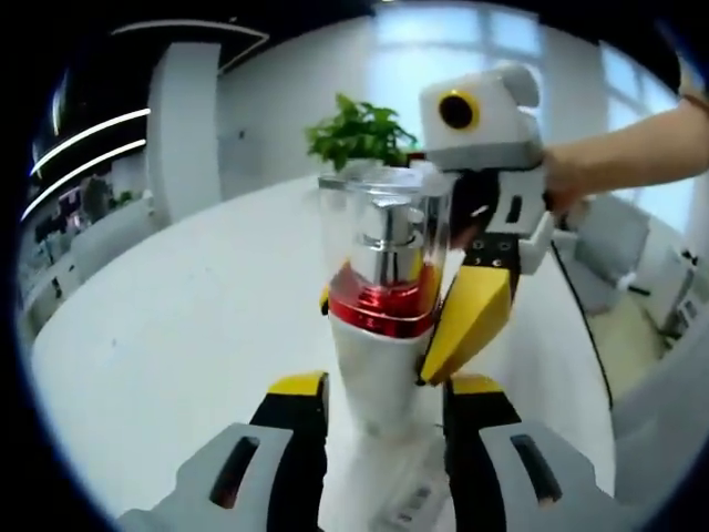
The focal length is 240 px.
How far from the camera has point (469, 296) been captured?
82 millimetres

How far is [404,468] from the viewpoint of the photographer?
0.12m

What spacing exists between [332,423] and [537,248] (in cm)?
17.6

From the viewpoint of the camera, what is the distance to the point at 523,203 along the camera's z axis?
101 mm

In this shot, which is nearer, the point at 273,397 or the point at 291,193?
the point at 273,397

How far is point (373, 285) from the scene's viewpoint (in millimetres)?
74

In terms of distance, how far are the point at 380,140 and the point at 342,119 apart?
0.529 ft

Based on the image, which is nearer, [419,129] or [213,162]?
[419,129]

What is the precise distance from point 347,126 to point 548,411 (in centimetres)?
86.9

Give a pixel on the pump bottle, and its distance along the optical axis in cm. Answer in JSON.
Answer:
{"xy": [382, 366], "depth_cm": 8.0}

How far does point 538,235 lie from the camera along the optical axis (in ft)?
0.29

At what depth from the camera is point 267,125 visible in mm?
2089

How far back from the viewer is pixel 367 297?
0.07 meters

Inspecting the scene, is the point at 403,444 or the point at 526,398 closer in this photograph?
the point at 403,444

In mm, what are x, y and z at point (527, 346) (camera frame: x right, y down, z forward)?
(163, 79, 208)

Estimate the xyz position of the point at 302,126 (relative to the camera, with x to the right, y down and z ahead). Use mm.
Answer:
(-775, -1521, 2024)

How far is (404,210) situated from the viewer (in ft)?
0.21

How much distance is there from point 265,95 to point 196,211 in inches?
60.17
